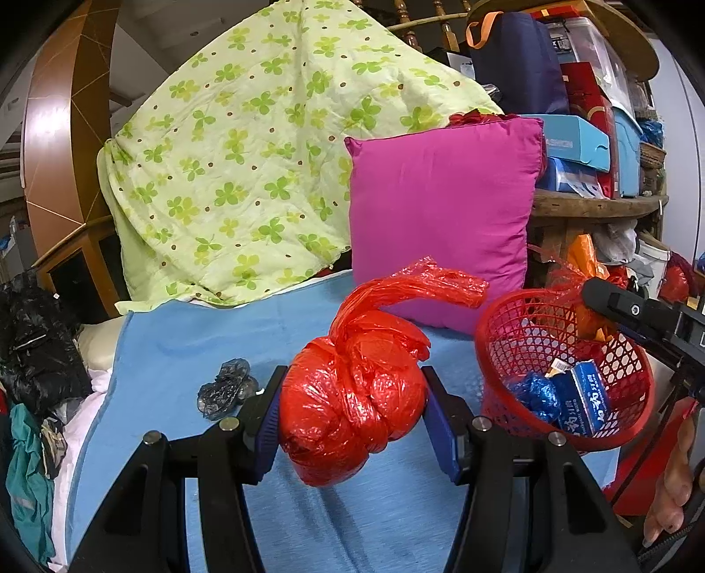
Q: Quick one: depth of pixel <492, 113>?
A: 48.0cm
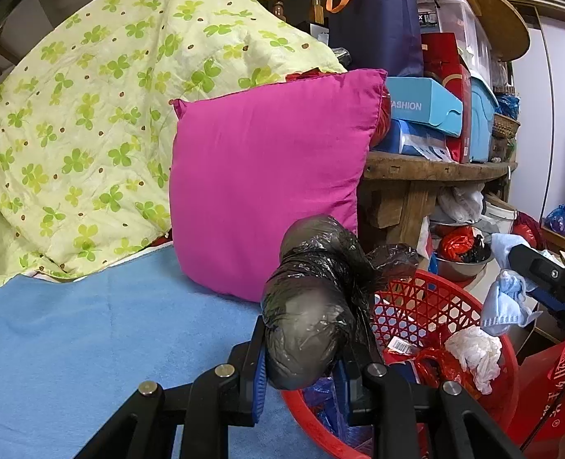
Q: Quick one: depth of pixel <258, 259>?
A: 34.5cm
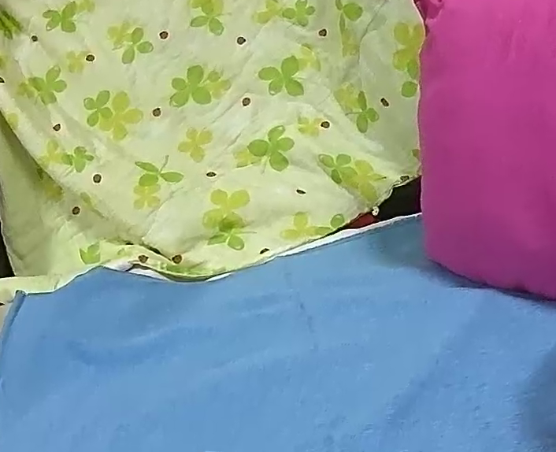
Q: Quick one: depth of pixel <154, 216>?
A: 94.4cm
